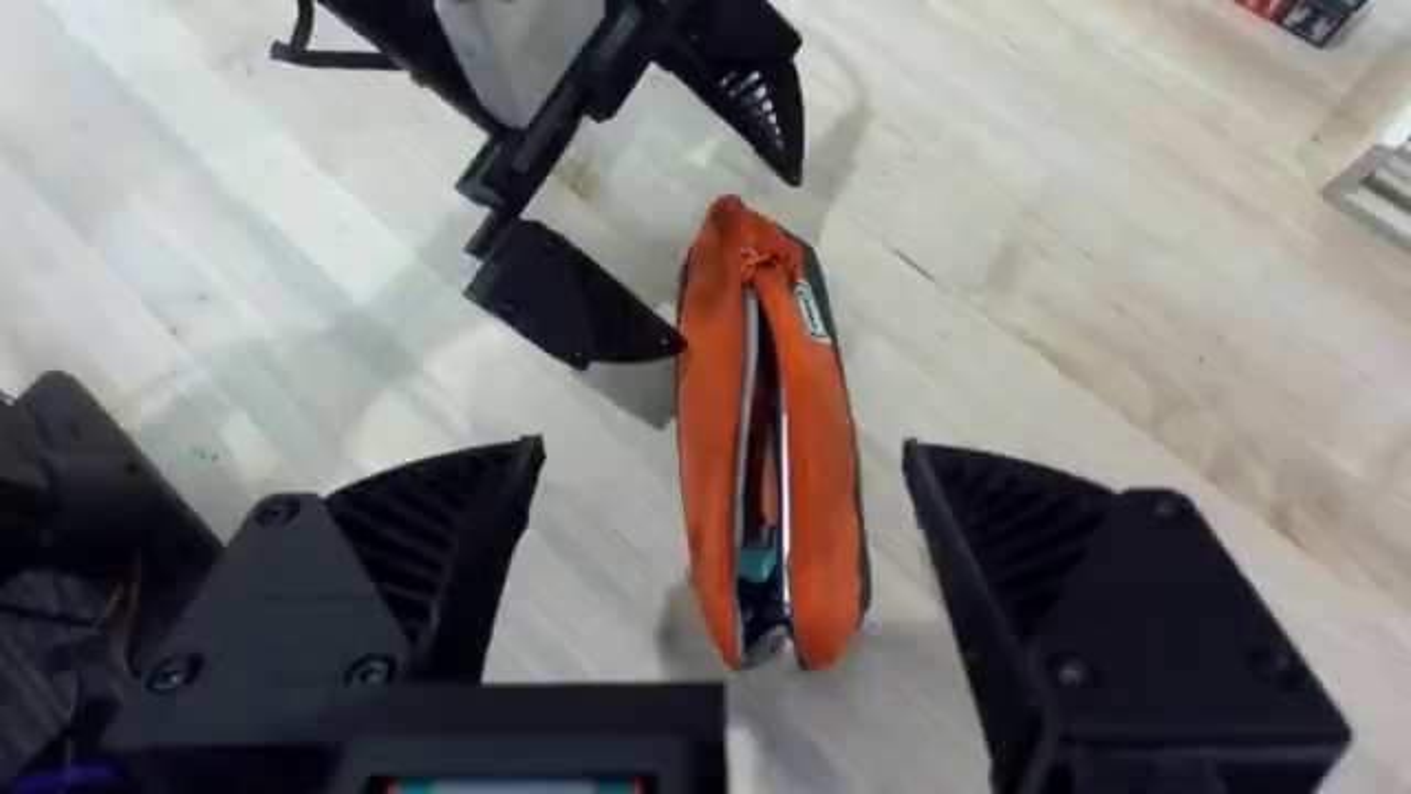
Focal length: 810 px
the bag measured length:
0.20 metres
the bag depth:
0.37 metres
estimated width of the bag:
0.08 metres
